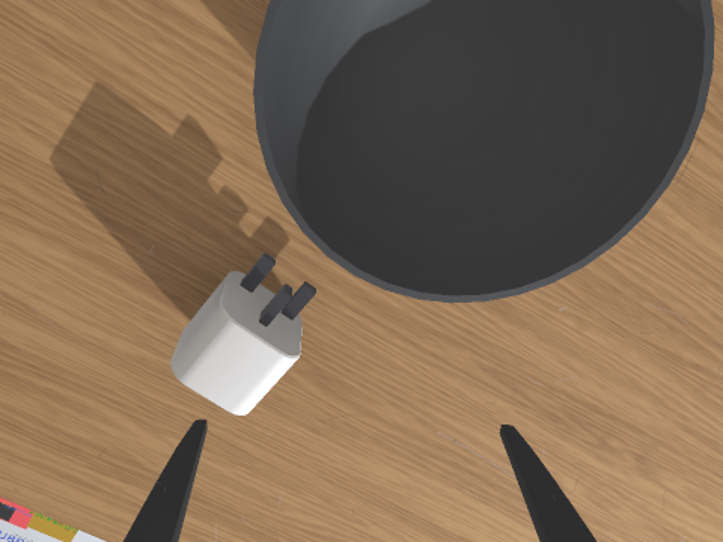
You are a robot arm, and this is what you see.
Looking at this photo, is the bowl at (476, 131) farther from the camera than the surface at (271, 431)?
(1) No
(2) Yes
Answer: (1) No
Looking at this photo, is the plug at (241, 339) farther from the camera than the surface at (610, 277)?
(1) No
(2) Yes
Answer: (1) No
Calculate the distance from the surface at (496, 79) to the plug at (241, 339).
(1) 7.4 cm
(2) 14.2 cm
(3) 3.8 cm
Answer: (2) 14.2 cm
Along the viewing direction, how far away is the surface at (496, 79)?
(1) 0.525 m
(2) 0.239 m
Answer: (2) 0.239 m
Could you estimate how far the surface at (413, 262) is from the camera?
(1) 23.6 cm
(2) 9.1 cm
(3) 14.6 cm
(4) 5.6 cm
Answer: (1) 23.6 cm
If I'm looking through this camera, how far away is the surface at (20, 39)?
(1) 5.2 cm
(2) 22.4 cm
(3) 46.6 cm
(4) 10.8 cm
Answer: (2) 22.4 cm
